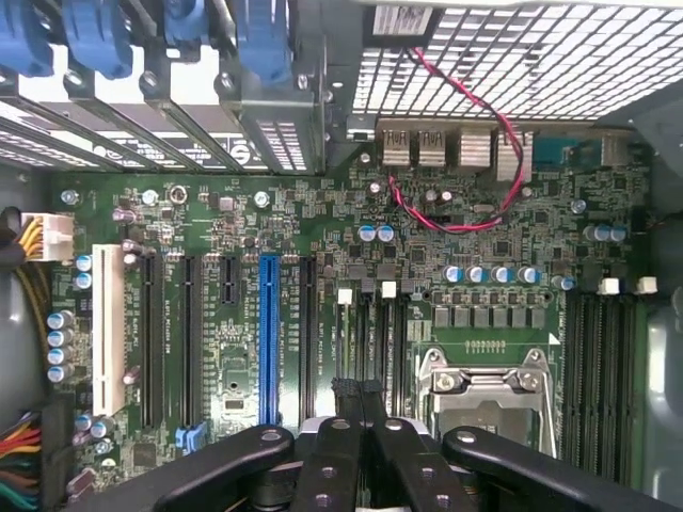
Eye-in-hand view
Q1. Determine whether point (423, 332) is located at a distance greater than 9 cm from the camera. (Y/N)
A1. Y

Q2. Measure the straight-line distance from point (552, 170) to point (346, 339).
A2. 14.4 cm

Q3. Distance from camera: which is greater, point (544, 91) or point (346, 339)?
A3. Point (346, 339)

